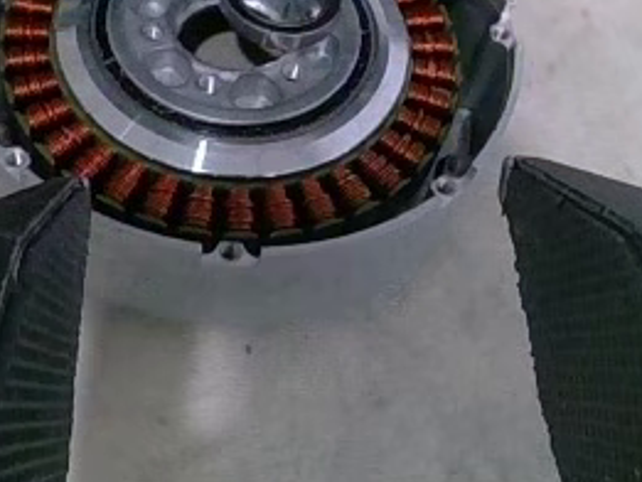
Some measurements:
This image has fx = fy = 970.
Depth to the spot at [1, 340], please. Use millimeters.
The spot at [1, 340] is at a depth of 69 mm.
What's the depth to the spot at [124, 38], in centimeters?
The camera sees the spot at [124, 38] at a depth of 12.9 cm.
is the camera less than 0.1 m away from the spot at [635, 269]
yep
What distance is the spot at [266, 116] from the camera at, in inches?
The spot at [266, 116] appears at a camera distance of 5.0 in.
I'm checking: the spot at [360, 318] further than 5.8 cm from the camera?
yep
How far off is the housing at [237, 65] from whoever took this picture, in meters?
From the lens, the housing at [237, 65] is about 0.138 m away.
